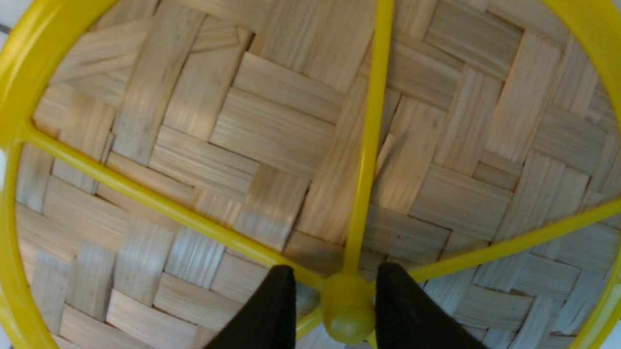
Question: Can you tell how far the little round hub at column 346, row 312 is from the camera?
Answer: Roughly 0.116m.

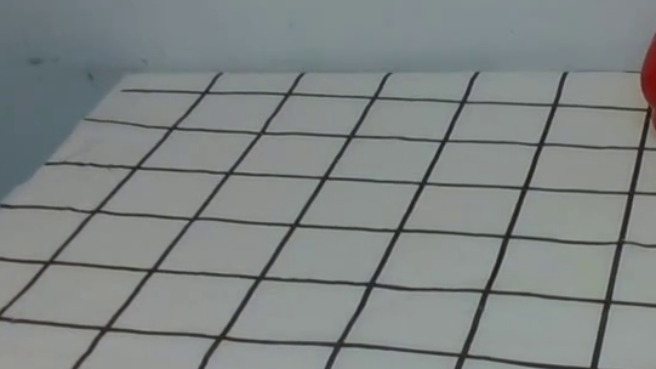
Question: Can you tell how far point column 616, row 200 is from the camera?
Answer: Roughly 0.453m.

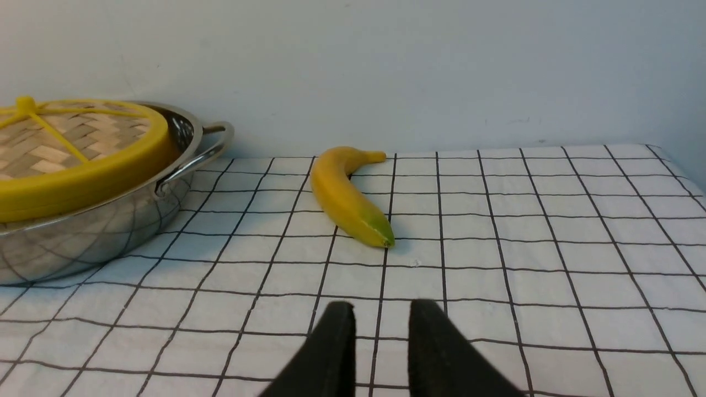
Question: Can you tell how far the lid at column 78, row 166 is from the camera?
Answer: Roughly 0.404m.

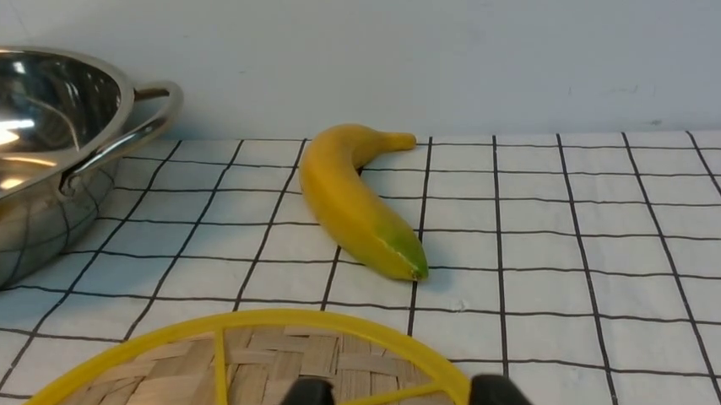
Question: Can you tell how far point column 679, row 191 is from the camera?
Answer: Roughly 0.514m.

